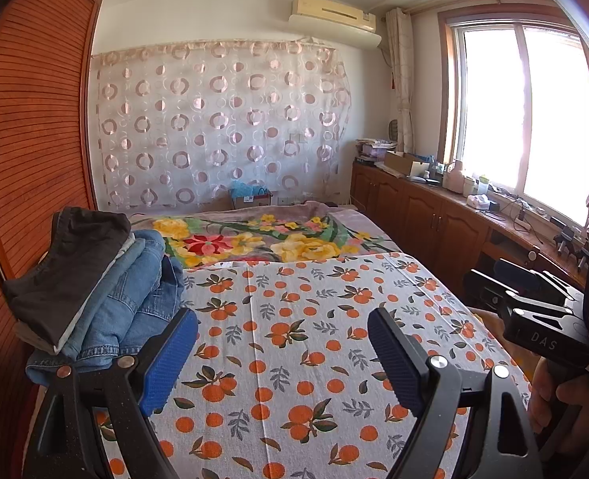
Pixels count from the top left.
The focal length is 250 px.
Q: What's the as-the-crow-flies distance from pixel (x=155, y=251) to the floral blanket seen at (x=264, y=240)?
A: around 80.8 cm
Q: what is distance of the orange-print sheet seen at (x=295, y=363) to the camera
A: around 28.4 cm
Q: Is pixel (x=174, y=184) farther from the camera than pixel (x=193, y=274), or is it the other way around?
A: pixel (x=174, y=184)
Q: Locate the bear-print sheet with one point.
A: no bear-print sheet visible
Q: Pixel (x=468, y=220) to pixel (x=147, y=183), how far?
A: around 235.7 cm
